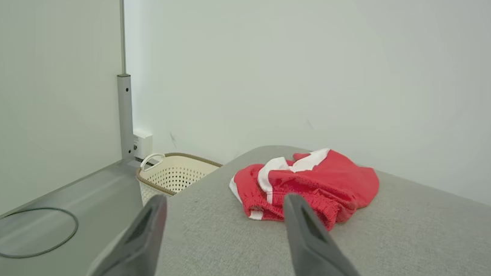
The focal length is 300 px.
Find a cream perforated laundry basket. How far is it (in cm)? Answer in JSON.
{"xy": [179, 169], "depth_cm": 98.2}
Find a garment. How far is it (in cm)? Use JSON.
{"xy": [335, 192], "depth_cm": 34.4}
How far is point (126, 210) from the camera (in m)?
0.962
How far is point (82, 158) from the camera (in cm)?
91.2
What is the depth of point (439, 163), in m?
0.625
